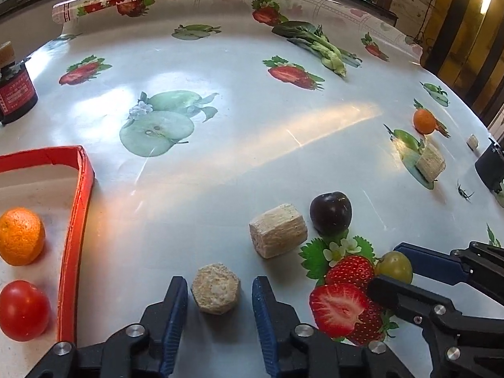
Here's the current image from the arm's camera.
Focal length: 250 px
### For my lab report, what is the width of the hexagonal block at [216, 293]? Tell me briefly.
Somewhere near 0.9 inches.

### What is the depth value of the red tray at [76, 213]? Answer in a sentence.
Its depth is about 4.5 inches.

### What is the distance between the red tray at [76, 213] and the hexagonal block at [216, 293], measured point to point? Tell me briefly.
About 3.2 inches apart.

